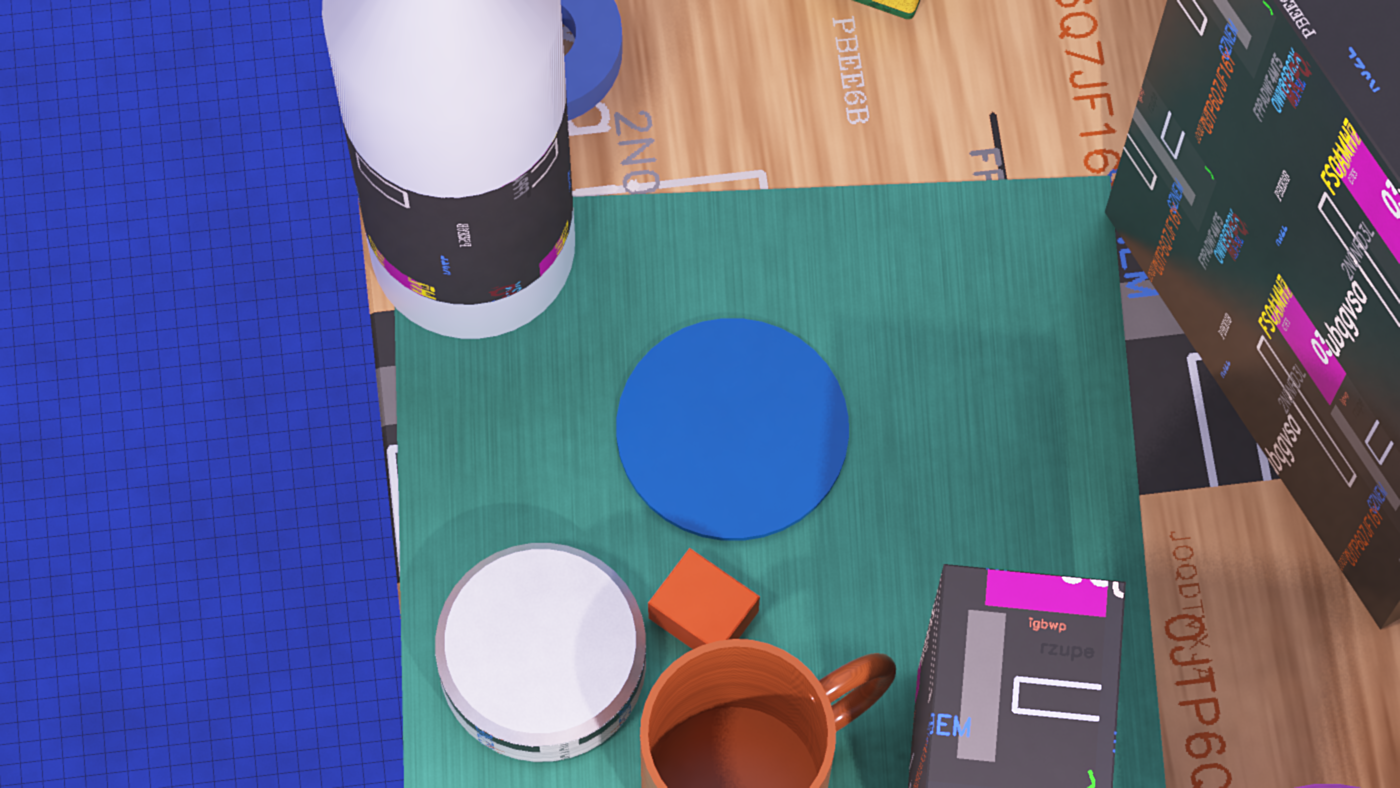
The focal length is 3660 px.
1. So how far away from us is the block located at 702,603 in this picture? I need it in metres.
roughly 1.49m
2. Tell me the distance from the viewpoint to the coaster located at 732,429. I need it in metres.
roughly 1.54m
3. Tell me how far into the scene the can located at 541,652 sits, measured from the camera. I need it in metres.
roughly 1.47m
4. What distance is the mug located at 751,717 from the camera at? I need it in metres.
roughly 1.50m
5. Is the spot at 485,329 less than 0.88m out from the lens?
no
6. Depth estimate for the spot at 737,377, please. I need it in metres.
roughly 1.55m
